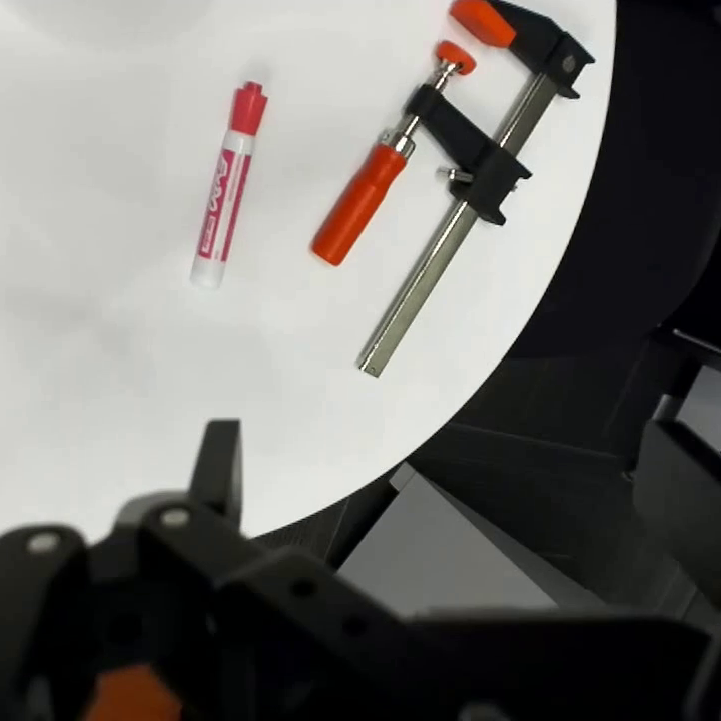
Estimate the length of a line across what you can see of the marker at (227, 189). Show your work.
Actual span ≈ 12.4 cm
Endpoints: (203, 286), (254, 82)
Apparent span = √((254 - 203)² + (286 - 82)²) = 210 px
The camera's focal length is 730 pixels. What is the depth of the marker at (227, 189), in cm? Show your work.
Distance = focal length × actual span / apparent span = 730 × 12.4 / 210 = 43.1 cm
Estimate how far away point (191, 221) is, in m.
0.442
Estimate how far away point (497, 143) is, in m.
0.493
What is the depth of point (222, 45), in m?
0.411
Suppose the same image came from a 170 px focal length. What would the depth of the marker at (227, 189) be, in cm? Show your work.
Distance = focal length × actual span / apparent span = 170 × 12.4 / 210 = 10.0 cm
